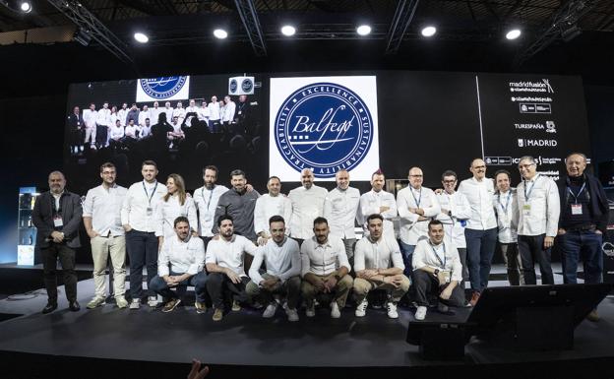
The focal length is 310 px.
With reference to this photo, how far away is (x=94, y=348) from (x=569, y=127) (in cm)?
805

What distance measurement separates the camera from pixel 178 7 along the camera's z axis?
7672 millimetres

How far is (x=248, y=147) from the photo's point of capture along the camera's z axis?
5.92 metres

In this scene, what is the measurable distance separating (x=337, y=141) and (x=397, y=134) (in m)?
1.15

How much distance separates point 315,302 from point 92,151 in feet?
18.4

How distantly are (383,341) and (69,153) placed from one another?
273 inches

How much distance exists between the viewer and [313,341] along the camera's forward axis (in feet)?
8.13

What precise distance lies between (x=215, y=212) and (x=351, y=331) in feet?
6.91

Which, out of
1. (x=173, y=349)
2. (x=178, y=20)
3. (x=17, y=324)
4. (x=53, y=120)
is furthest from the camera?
(x=53, y=120)

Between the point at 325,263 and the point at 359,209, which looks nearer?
the point at 325,263

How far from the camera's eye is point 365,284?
3135 mm

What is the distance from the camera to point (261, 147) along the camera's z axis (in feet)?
19.4

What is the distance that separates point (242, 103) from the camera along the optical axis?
5.99 metres

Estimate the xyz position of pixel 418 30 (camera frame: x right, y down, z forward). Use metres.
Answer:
(1.97, -2.82, 5.48)

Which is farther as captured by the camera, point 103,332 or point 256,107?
point 256,107

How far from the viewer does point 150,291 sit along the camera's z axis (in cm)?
354

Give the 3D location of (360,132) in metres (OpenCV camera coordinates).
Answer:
(1.01, -1.07, 5.82)

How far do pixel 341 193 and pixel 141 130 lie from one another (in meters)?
4.50

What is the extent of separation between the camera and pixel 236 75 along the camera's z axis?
607 centimetres

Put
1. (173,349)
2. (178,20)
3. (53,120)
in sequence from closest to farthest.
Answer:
(173,349) → (178,20) → (53,120)

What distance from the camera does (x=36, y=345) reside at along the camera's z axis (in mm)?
2465

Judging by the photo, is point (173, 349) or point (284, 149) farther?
point (284, 149)

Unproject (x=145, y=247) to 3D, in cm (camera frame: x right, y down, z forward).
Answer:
(-188, 68, 361)
